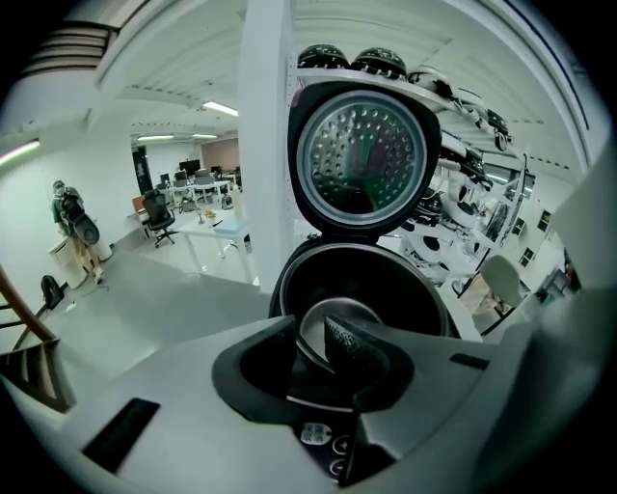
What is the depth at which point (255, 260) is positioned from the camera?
42.73 inches

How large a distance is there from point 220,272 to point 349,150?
7.271 ft

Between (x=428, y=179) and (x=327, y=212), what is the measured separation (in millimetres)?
209

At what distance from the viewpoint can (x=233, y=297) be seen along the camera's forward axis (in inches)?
48.29

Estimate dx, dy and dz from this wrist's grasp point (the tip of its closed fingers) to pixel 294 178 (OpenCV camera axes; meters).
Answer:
(-0.033, -0.169, 0.126)

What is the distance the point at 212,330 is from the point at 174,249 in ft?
7.771

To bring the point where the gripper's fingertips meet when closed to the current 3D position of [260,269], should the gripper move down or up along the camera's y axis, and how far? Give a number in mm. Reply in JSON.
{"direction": "down", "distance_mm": 133}

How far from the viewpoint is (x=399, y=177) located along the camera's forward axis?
0.232 m

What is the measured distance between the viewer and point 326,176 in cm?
24.4

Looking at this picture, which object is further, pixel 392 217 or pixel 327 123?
pixel 392 217

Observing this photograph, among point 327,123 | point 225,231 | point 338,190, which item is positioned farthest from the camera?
point 225,231

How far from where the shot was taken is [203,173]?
373.9cm

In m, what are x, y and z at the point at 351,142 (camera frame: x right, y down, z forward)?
(0.069, -0.171, 0.204)

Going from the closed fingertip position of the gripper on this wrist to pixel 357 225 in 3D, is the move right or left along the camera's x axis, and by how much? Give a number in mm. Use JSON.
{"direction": "right", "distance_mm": 91}

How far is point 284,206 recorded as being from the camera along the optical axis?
0.894 metres

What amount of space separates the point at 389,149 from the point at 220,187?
5.210 m

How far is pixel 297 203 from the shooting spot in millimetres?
266

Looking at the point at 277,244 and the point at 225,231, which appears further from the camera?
the point at 225,231

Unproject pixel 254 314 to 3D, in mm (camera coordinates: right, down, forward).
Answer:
(-457, 560, 1105)

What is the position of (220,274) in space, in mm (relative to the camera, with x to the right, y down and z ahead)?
(-1254, 396, 1858)

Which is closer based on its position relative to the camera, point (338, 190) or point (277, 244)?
point (338, 190)

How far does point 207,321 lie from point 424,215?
1901mm

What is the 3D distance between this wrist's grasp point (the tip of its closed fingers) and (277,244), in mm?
890

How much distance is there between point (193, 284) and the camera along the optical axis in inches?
51.06

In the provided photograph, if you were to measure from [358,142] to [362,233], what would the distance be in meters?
0.178

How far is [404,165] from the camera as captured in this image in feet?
0.712

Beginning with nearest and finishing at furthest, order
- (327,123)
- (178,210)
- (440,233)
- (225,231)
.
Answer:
(327,123) → (440,233) → (225,231) → (178,210)
